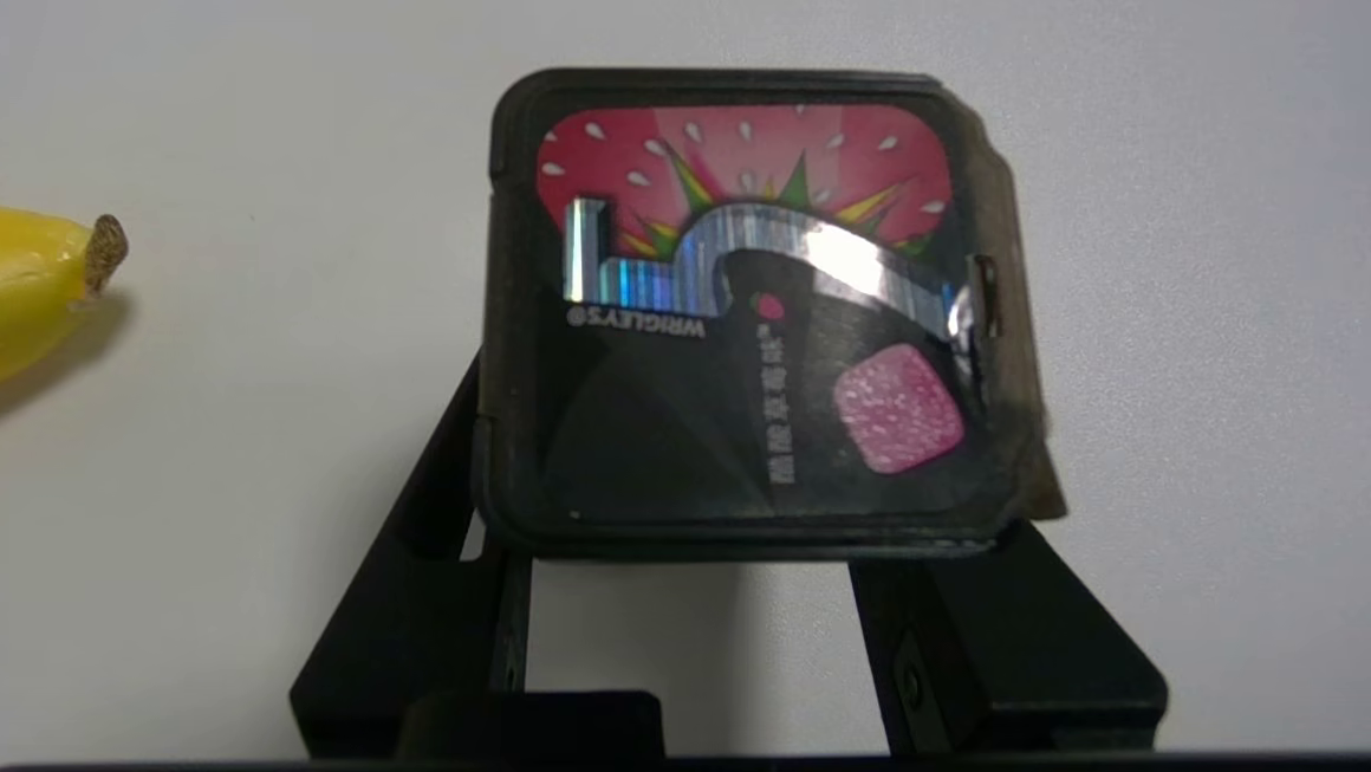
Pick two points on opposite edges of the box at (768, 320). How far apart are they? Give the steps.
True size ~ 5.3 cm
Endpoints: (768, 70), (768, 559)
Size in pixels = 559 - 70 = 489 px
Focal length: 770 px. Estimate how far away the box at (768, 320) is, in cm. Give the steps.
Depth = focal length * true size / size in pixels = 770 * 5.3 / 489 = 8.3 cm
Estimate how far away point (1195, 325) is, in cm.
15.6
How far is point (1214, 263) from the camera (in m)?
0.160
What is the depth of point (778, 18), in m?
0.173
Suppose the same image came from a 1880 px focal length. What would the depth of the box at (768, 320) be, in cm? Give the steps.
Depth = focal length * true size / size in pixels = 1880 * 5.3 / 489 = 20.4 cm
